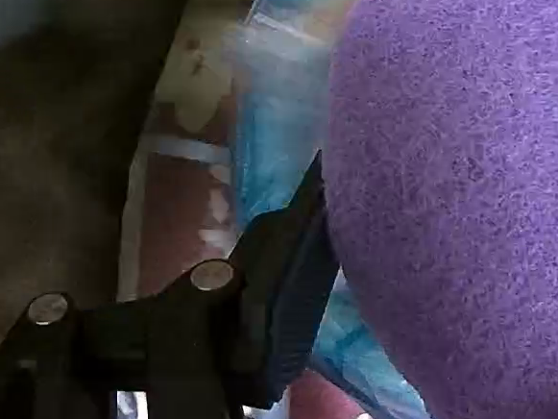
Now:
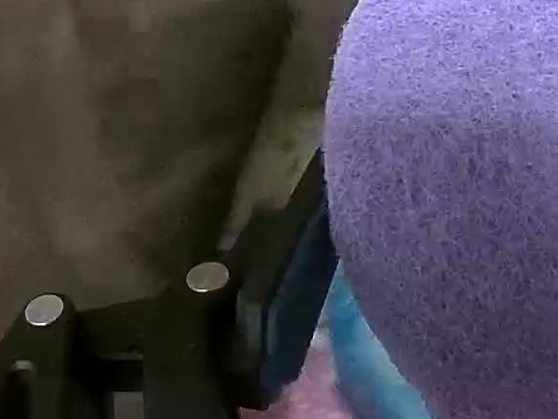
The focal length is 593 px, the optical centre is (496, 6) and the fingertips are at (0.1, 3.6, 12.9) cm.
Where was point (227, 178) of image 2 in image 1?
[147, 82]
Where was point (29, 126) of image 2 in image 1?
out of view
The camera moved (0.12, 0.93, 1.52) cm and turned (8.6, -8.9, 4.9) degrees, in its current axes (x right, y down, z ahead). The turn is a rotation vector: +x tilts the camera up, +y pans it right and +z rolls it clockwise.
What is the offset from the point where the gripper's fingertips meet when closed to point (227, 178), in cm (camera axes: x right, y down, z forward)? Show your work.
Same point in image 1: (147, 82)
Lens distortion: too large to triangulate
Depth by eye ~ 24.8 cm
Right of the camera ~ -12.6 cm
Down from the camera ~ 8.0 cm
Offset = (right, down, depth) - fingertips = (-12.6, 8.0, 24.8) - (0.1, 3.6, 12.9) = (-12.7, 4.4, 11.9) cm
Would closing now pinch that exact spot? no
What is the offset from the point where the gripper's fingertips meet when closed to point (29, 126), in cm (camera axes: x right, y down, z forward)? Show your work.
Same point in image 1: out of view, so can't triangulate
Depth by eye ~ 16.9 cm
Right of the camera ~ -17.7 cm
Down from the camera ~ 4.5 cm
Offset = (right, down, depth) - fingertips = (-17.7, 4.5, 16.9) - (0.1, 3.6, 12.9) = (-17.8, 0.9, 4.0) cm
Would closing now pinch that exact spot? no
